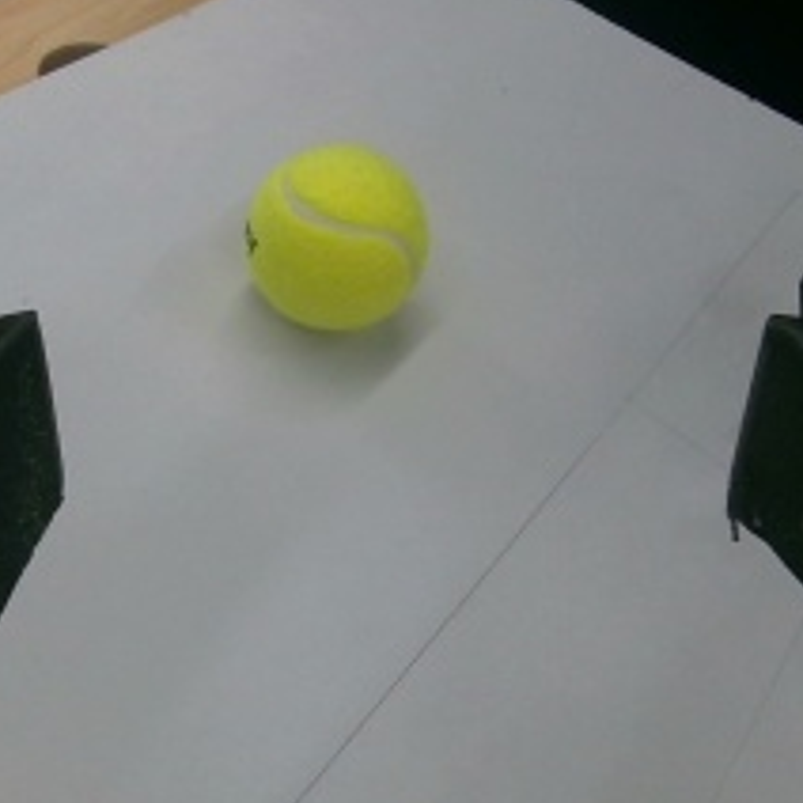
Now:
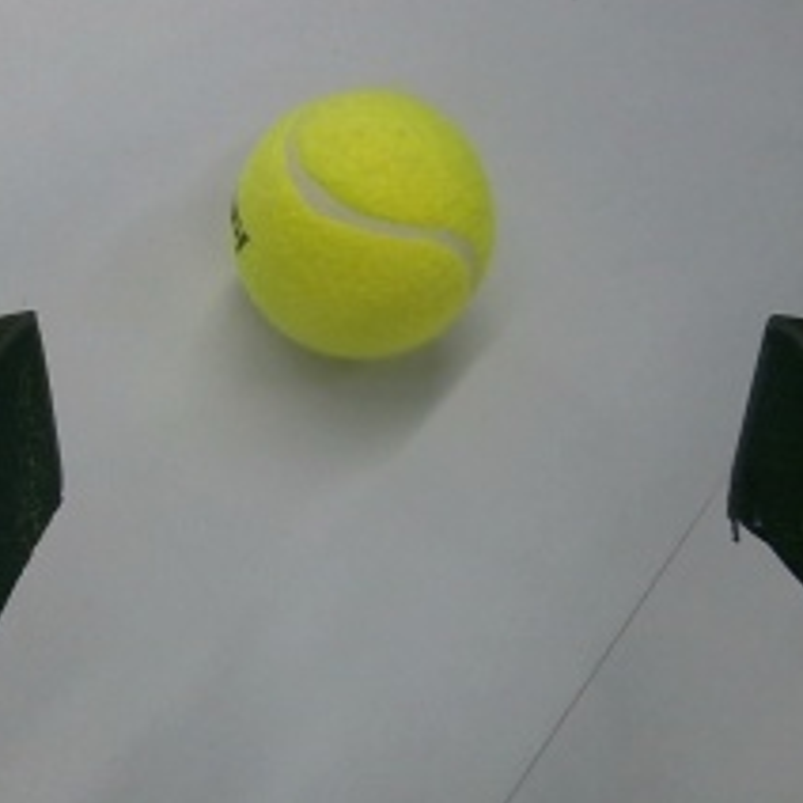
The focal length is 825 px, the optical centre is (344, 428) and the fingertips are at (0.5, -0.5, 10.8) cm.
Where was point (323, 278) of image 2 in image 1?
[307, 266]
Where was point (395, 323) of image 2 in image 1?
[361, 301]
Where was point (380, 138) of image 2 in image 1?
[343, 171]
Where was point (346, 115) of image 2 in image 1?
[322, 158]
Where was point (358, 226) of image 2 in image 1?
[329, 228]
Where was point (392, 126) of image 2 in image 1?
[351, 164]
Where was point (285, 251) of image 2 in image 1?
[281, 249]
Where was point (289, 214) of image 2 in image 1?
[283, 222]
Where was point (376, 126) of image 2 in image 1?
[341, 164]
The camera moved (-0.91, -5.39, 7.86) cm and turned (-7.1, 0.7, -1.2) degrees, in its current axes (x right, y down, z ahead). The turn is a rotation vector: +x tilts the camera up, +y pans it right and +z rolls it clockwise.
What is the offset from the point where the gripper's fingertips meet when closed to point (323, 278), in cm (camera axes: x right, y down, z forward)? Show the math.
Same point in image 1: (307, 266)
Lens distortion: small
Corrected for the turn = (307, 266) rotated by (7.1, -0.7, 1.2) degrees = (300, 156)
Shift in y = 156 − 278 = -122 px
Pixels from centre = 156 − 428 = -272 px
Depth = (focal length × move down − pixels from centre × move ahead) / shift = (825 × (-5.39) − (-272) × 7.86) / (-122) = (-4446.75 − (-2137.92)) / (-122) = -2308.83 / (-122) = 18.9 cm
Right of the camera = (x − centre x) × depth / focal length = (323 − 344) × 18.9 / 825 = -0.5 cm
Down from the camera = (y − centre y) × depth / focal length = (278 − 428) × 18.9 / 825 = -3.4 cm
From the fingertips = (right, down, depth) − fingertips = (-0.5, -3.4, 18.9) − (0.5, -0.5, 10.8) = (-1.0, -2.9, 8.1) cm
Would closing now pinch that exact spot? no
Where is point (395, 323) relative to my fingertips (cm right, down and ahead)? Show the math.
Same point in image 1: (361, 301)
Lens distortion: small
Corrected for the turn = (361, 301) rotated by (7.1, -0.7, 1.2) degrees = (355, 194)
Shift in y = 194 − 323 = -129 px
Pixels from centre = 194 − 428 = -234 px
Depth = (focal length × move down − pixels from centre × move ahead) / shift = (825 × (-5.39) − (-234) × 7.86) / (-129) = (-4446.75 − (-1839.24)) / (-129) = -2607.51 / (-129) = 20.2 cm
Right of the camera = (x − centre x) × depth / focal length = (395 − 344) × 20.2 / 825 = 1.2 cm
Down from the camera = (y − centre y) × depth / focal length = (323 − 428) × 20.2 / 825 = -2.6 cm
From the fingertips = (right, down, depth) − fingertips = (1.2, -2.6, 20.2) − (0.5, -0.5, 10.8) = (0.7, -2.1, 9.4) cm
Would closing now pinch that exact spot? no
